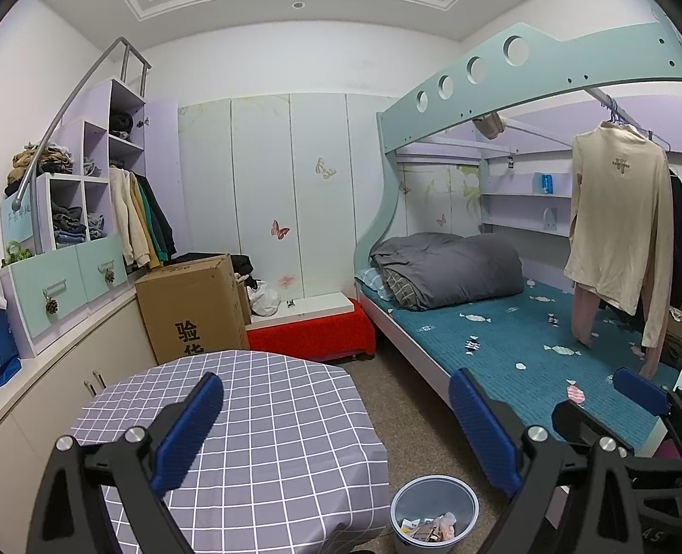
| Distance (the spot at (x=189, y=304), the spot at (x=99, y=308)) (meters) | 0.43 |
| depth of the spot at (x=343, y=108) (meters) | 1.77 |
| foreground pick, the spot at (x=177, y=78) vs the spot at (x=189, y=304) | spot at (x=189, y=304) |
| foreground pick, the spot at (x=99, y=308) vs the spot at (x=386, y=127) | spot at (x=99, y=308) |
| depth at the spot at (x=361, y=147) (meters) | 1.86 |
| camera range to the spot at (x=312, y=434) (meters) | 0.37 |
